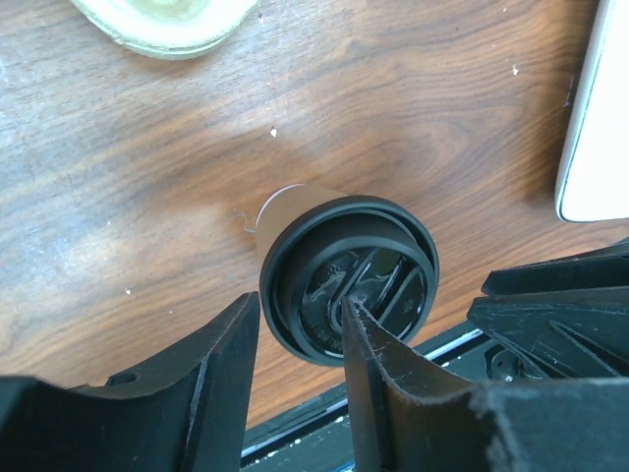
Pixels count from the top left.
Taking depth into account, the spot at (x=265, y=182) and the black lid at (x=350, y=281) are 11.2 cm apart.
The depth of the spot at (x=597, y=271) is 17.2 cm.
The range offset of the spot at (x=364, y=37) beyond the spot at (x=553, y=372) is 7.1 cm.
